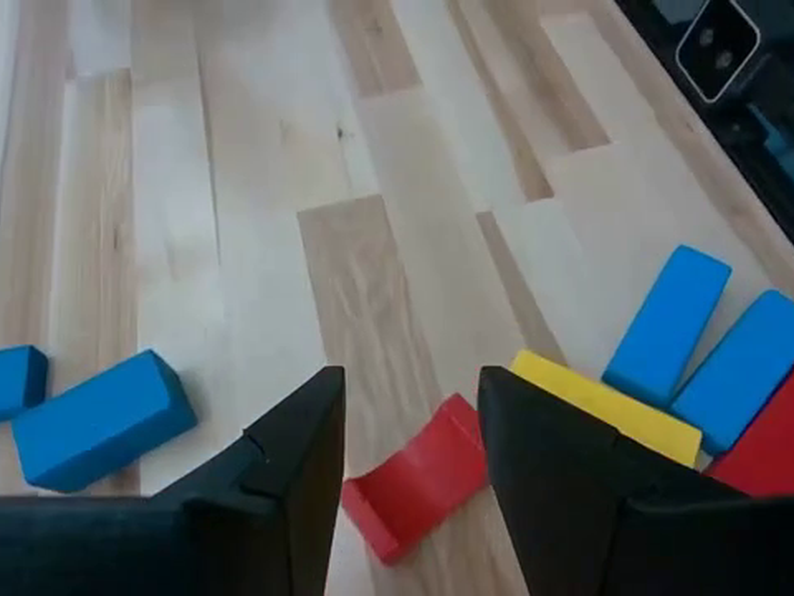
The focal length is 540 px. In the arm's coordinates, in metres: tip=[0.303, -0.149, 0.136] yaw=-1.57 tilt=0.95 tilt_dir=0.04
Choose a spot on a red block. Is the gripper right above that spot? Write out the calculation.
Red block: at (417, 477)
Where the gripper would land: (405, 518)
Error right in the picture ~ 0.005 m
Error up in the picture ~ 0.015 m
Picture right, in the arm's axes = (cos(yaw), sin(yaw)) = (cos(-1.57), sin(-1.57)) = (0.001, -1.000)
Picture up, in the arm's axes = (-sin(yaw), cos(yaw)) = (1.000, 0.001)
Move = error right * picture right + error up * picture up = 0.005 * (0.001, -1.000) + 0.015 * (1.000, 0.001) = (0.015, -0.005) m
Target = tip + move = (0.303, -0.149) + (0.015, -0.005) = (0.318, -0.154) m
Length of the move = sqrt(0.015**2 + (-0.005)**2) = 0.016 m
Lined up (within 0.02 m)? 0.016 < 0.02, so yes
